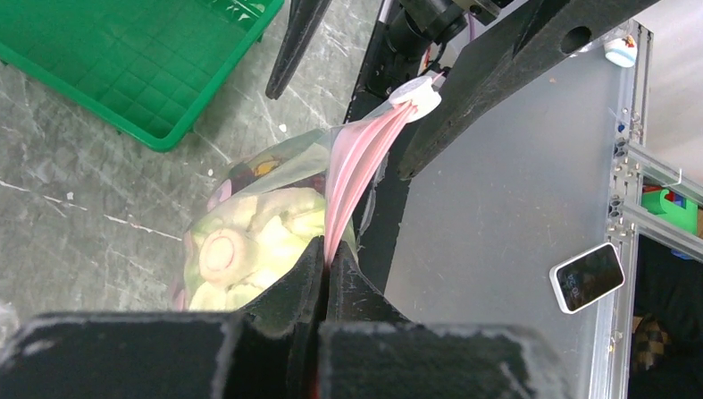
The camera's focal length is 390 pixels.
Does the gap between the lens and the spot at pixel (366, 250) exceed 400 millimeters?
yes

Tell me how far into the scene the spot at pixel (659, 179) sits, measured from the camera. Measure in mm.
From the lens, the spot at pixel (659, 179) is about 743 millimeters away.

Estimate the camera's range to the spot at pixel (47, 65). Measure in mm.
The spot at pixel (47, 65) has a depth from the camera of 408 millimeters.

Kindly provide the distance between the spot at pixel (47, 65) and the spot at pixel (346, 91). Measure in mm.
The spot at pixel (346, 91) lies at a distance from the spot at pixel (47, 65) of about 344 millimeters.

Judging from the image, how far is the spot at pixel (425, 27) from the spot at pixel (366, 250), in mm?
The 3D distance between the spot at pixel (425, 27) and the spot at pixel (366, 250) comes to 287 millimeters.

